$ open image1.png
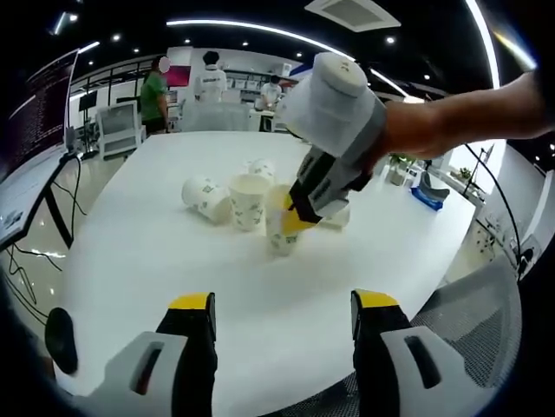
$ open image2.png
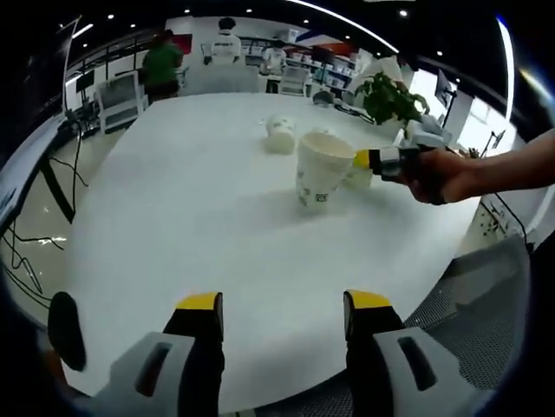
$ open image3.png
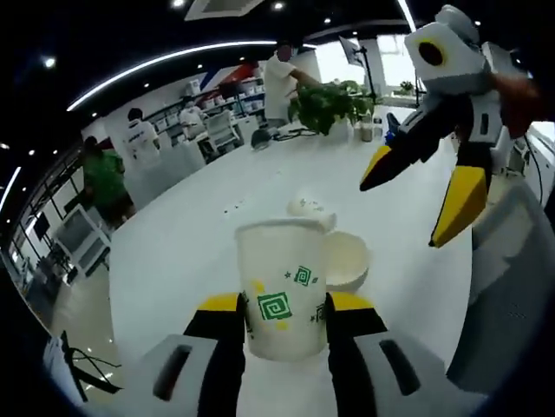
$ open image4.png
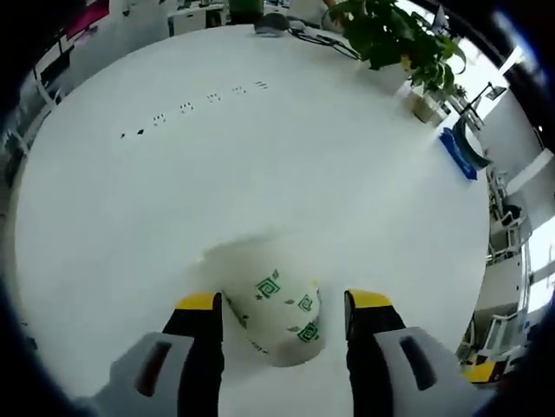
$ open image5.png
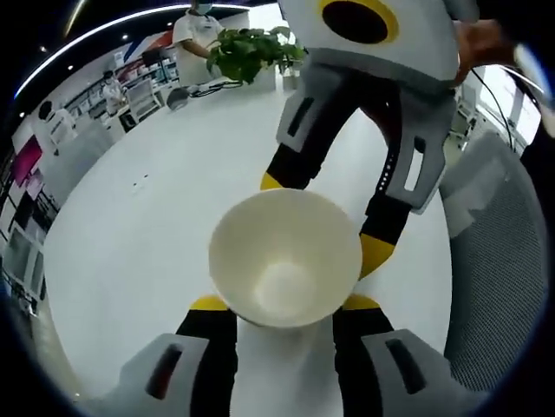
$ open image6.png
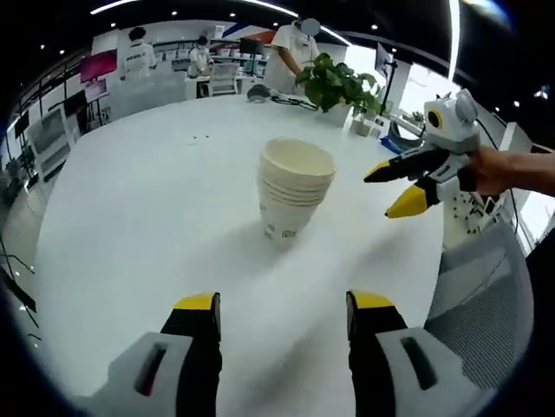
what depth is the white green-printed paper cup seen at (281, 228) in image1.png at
24.6 cm

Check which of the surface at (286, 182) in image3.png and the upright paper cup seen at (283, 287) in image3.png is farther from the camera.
The surface at (286, 182) in image3.png

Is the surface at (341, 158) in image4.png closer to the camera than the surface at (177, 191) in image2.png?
Yes

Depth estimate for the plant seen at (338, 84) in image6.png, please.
56.1 cm

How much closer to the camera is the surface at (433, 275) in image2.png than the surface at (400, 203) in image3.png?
15.9 cm

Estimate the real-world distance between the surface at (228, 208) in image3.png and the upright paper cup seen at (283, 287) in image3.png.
48.0 cm

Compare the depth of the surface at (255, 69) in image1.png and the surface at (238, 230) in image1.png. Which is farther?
The surface at (255, 69) in image1.png

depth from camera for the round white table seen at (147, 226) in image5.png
25.1 cm

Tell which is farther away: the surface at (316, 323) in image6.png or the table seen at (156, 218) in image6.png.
The table seen at (156, 218) in image6.png

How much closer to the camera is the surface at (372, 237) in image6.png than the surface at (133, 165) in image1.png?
21.9 cm

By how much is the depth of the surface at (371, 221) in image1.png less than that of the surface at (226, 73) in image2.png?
40.1 cm

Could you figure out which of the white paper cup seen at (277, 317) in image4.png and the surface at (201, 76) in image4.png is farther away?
The surface at (201, 76) in image4.png

